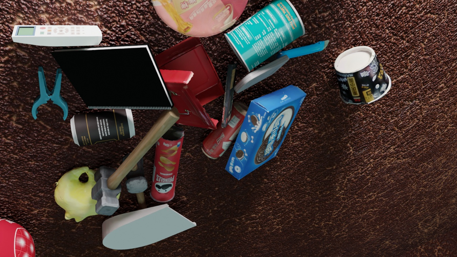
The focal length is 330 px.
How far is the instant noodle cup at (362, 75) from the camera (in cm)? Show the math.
Edges: (362, 45), (362, 104)
Physical size ≈ 15.8 cm
Apparent size = 104 - 45 = 59 px
Depth = focal length × physical size / apparent size = 330 × 15.8 / 59 = 88.4 cm
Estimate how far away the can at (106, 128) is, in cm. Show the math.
Edges: (71, 131), (133, 121)
Physical size ≈ 14.3 cm
Apparent size = √((133 - 71)² + (131 - 121)²) = 63 px
Depth = focal length × physical size / apparent size = 330 × 14.3 / 63 = 74.9 cm
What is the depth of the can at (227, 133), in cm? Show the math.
Edges: (246, 104), (206, 155)
Physical size ≈ 17.6 cm
Apparent size = √((246 - 206)² + (155 - 104)²) = 65 px
Depth = focal length × physical size / apparent size = 330 × 17.6 / 65 = 89.4 cm
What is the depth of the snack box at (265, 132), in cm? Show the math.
Edges: (284, 87), (238, 179)
Physical size ≈ 28.2 cm
Apparent size = √((284 - 238)² + (179 - 87)²) = 103 px
Depth = focal length × physical size / apparent size = 330 × 28.2 / 103 = 90.3 cm
